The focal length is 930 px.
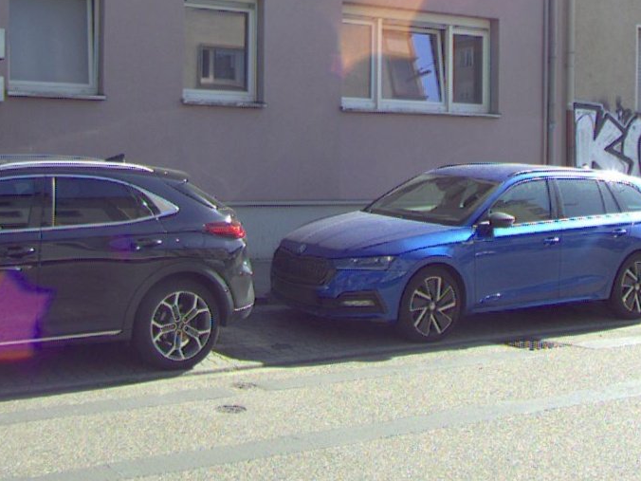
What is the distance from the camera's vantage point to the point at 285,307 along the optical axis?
9.16 metres

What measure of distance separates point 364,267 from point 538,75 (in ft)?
26.2

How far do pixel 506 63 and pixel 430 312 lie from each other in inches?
291

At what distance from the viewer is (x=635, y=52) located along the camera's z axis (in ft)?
54.3

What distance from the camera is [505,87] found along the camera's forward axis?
1472cm

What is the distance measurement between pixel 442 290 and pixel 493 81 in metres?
6.87

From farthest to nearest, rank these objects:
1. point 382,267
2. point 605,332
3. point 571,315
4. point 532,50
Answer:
point 532,50
point 571,315
point 605,332
point 382,267

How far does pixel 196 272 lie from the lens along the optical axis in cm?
727

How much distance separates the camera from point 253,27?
40.1ft

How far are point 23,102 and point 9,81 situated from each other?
36 cm

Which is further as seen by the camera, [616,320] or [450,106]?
[450,106]

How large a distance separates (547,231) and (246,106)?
4.67 m

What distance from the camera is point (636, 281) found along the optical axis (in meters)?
9.99

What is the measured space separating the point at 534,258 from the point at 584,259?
648 millimetres

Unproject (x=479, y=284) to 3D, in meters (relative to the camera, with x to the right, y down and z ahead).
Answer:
(1.41, 0.36, 8.68)

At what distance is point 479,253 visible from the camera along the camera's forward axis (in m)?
8.63

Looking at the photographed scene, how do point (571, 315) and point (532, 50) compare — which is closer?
point (571, 315)

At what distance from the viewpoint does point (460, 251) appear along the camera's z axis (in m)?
8.54

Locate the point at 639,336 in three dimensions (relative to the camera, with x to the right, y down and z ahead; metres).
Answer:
(2.78, 0.78, 8.65)

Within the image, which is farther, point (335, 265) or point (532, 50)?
point (532, 50)

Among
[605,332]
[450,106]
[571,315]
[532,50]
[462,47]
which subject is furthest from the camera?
[462,47]

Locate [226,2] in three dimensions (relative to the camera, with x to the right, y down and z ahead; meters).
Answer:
(-1.26, -3.04, 12.13)

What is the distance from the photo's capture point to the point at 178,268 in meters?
7.17
